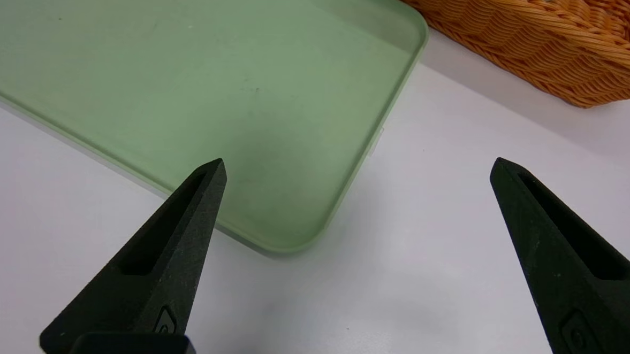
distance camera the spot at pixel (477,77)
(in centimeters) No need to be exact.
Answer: The depth is 33 cm.
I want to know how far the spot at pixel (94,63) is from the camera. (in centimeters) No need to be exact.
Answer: Its depth is about 30 cm.
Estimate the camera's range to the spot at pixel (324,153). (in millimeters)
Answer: 283 mm.
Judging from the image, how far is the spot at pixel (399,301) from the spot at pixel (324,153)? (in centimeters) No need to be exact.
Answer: 13 cm or so.
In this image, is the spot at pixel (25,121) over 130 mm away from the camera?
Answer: yes
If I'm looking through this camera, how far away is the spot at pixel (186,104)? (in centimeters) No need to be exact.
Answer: The depth is 29 cm.
